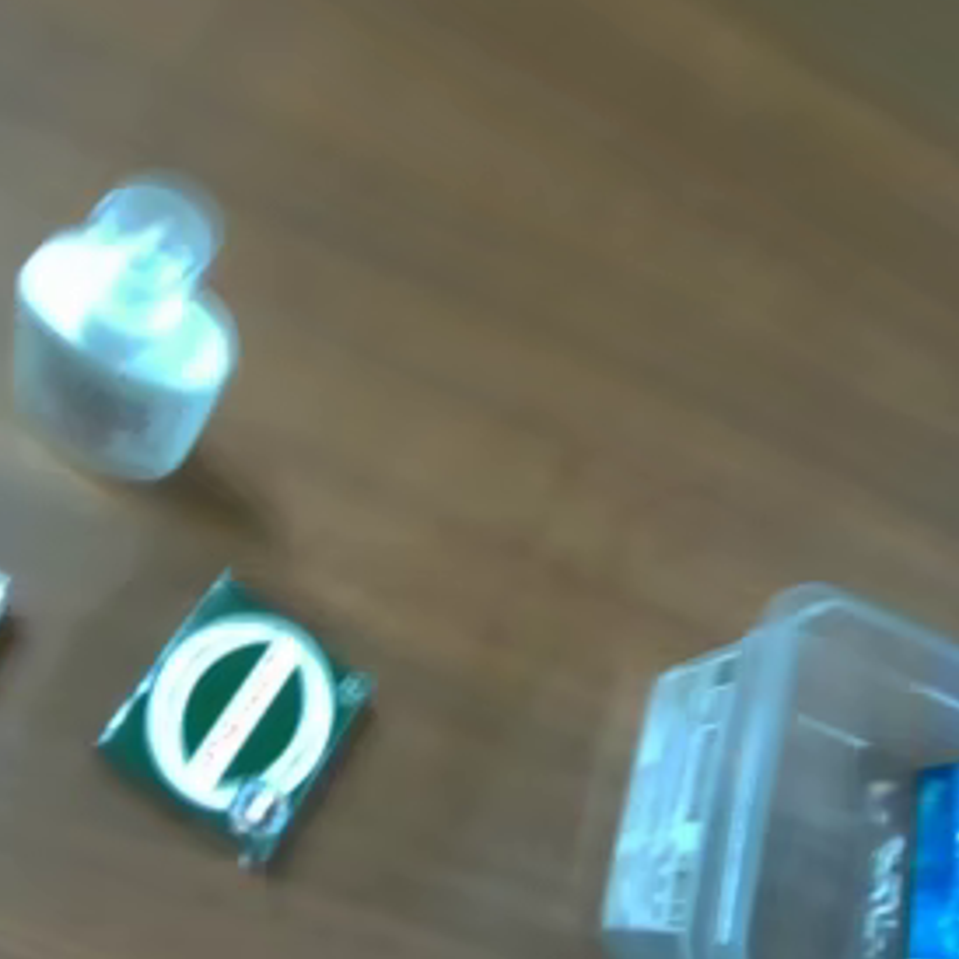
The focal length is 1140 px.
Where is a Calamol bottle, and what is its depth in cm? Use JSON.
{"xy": [124, 341], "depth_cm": 30.9}
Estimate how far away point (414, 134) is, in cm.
49.8
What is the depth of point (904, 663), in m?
0.39
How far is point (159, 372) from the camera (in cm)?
31.4
